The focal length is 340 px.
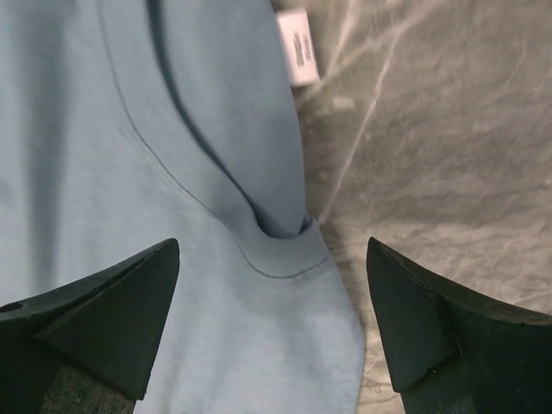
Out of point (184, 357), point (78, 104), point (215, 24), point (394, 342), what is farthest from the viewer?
point (184, 357)

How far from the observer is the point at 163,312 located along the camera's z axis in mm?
130

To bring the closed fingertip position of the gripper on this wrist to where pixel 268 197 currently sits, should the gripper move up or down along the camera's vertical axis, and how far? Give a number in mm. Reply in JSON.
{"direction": "up", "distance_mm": 22}

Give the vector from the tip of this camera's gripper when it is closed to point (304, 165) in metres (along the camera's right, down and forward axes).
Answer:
(0.015, -0.037, 0.005)

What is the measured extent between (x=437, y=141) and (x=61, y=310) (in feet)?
0.47

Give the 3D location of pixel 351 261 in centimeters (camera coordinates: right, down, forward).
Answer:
(3.6, 3.0, 17.8)

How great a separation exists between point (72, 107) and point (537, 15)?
7.47 inches

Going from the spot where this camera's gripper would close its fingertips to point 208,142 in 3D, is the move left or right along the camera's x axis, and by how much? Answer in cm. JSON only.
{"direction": "left", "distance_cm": 2.9}

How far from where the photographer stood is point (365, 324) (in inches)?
7.86

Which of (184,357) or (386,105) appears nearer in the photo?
(386,105)

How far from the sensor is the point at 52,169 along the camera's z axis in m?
0.17

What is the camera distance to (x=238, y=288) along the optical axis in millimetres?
195

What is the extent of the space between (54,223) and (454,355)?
199 mm

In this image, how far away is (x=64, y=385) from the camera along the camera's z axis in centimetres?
7.3

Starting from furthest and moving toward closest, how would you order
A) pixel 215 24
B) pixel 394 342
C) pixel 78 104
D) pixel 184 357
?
pixel 184 357 > pixel 78 104 > pixel 215 24 > pixel 394 342

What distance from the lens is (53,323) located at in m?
0.07

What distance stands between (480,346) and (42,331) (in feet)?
0.27

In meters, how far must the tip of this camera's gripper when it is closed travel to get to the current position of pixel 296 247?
0.03

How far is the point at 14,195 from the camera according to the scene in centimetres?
17.8

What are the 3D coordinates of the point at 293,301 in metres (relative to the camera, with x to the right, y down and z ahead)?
(0.006, 0.055, 0.195)

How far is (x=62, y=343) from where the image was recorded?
0.07 metres

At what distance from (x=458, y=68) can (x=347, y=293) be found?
0.401 feet

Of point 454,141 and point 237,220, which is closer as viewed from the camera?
point 454,141

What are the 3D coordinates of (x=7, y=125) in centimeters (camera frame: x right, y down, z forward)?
(-13.1, -3.8, 15.9)

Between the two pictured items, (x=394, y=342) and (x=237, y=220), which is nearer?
(x=394, y=342)

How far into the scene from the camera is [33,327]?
6.4cm

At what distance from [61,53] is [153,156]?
2.17 inches
